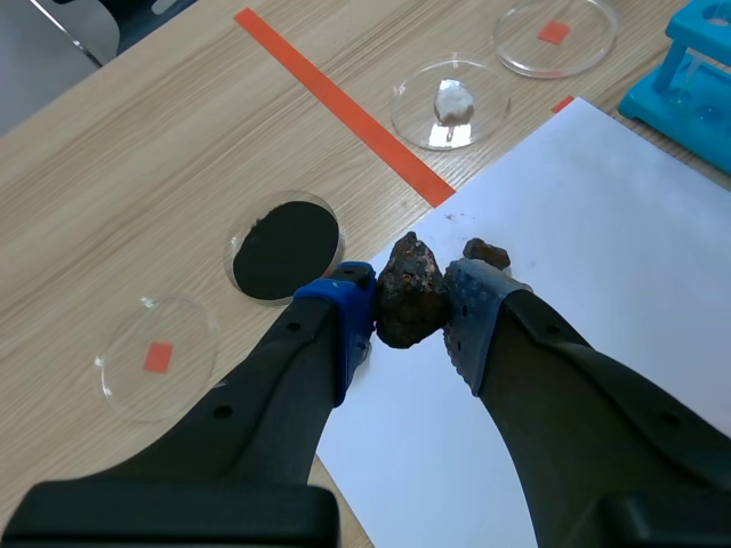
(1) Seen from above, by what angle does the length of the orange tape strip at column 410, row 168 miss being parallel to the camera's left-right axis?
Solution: roughly 54 deg
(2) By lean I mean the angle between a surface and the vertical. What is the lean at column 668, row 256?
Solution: roughly 90 deg
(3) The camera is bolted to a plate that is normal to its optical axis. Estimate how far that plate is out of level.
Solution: roughly 28 deg
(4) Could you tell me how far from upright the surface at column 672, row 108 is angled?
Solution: roughly 87 deg
